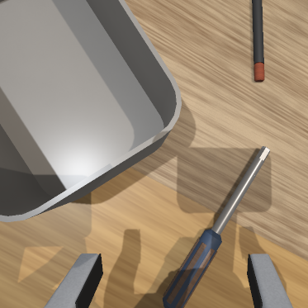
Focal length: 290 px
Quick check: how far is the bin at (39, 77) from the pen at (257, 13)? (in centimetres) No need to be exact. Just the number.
16
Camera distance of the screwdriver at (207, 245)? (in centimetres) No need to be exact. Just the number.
19
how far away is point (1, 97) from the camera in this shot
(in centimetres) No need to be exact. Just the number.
20
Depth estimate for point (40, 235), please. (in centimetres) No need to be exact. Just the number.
20
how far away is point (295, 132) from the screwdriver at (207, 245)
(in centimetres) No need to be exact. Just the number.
11
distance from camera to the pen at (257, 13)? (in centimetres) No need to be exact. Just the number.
21
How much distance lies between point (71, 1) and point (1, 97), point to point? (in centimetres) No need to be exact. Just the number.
8
